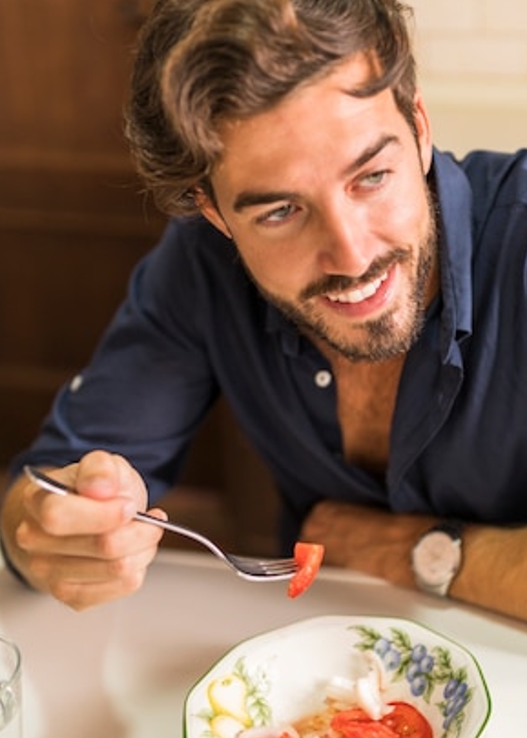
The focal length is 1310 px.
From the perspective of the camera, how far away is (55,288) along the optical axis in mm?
3295

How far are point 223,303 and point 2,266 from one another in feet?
6.51

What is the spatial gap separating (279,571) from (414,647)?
14 centimetres

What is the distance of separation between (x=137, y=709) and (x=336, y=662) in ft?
0.56

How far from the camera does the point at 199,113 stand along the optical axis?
1127 mm

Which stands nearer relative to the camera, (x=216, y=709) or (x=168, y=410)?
(x=216, y=709)

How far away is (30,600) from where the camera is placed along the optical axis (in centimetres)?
127

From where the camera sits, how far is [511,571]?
118 centimetres

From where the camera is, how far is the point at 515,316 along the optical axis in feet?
4.22

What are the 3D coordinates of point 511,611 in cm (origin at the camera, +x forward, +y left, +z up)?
(118, -23, -22)

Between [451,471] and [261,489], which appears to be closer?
[451,471]

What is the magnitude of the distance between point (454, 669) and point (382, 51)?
55cm

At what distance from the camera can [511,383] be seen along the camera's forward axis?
1.31m

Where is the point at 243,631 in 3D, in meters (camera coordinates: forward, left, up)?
(1.19, 0.02, -0.24)

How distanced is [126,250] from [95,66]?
17.0 inches

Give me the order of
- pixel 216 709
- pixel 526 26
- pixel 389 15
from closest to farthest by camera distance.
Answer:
pixel 216 709 < pixel 389 15 < pixel 526 26

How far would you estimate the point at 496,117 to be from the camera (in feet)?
7.67

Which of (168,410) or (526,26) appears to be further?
(526,26)

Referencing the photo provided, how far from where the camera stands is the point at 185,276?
1462mm

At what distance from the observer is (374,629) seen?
1.11 m

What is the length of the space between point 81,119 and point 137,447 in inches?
69.6

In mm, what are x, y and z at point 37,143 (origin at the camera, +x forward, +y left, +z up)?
(3154, 536, 536)

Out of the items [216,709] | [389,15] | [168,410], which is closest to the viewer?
[216,709]
